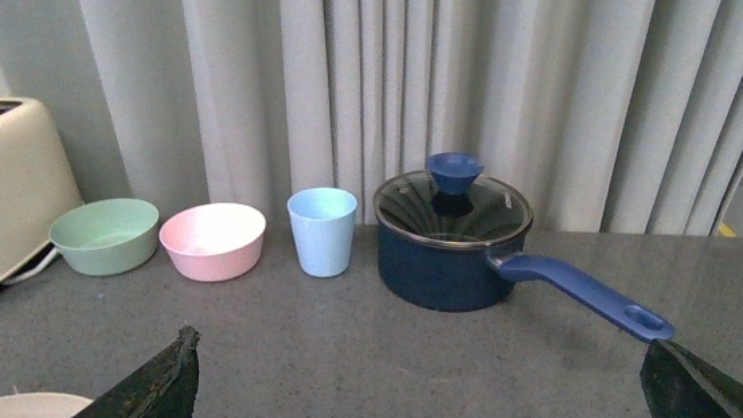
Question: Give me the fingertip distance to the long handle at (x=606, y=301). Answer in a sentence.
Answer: The gap between the jaw tips and the long handle at (x=606, y=301) is about 35.0 cm.

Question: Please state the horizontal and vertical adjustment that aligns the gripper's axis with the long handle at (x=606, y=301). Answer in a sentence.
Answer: The in-plane displacement from the gripper axis to the long handle at (x=606, y=301) amounts to 16.9 cm right and 17.8 cm down.

